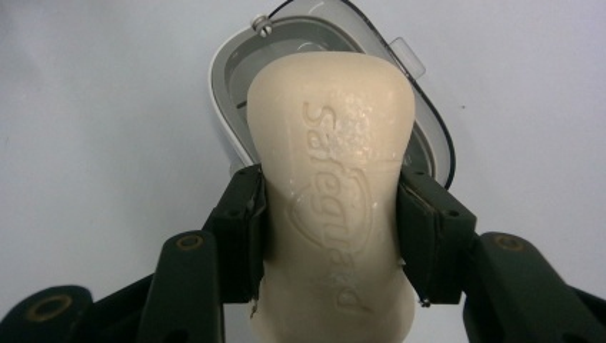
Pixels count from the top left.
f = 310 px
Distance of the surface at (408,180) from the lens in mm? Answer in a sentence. The surface at (408,180) sits 89 mm from the camera.
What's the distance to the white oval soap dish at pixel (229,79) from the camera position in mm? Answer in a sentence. The depth at the white oval soap dish at pixel (229,79) is 151 mm.
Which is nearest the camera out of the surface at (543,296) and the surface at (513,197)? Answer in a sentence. Of the surface at (543,296) and the surface at (513,197), the one in front from the camera's view is the surface at (543,296).
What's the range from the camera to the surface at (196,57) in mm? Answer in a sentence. The camera is separated from the surface at (196,57) by 205 mm.
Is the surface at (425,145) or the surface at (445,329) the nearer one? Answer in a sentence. Of the surface at (425,145) and the surface at (445,329), the camera is closer to the surface at (425,145).
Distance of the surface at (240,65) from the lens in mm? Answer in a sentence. Measured from the camera, the surface at (240,65) is 156 mm away.
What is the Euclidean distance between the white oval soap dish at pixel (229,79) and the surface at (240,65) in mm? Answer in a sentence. The white oval soap dish at pixel (229,79) and the surface at (240,65) are 11 mm apart.
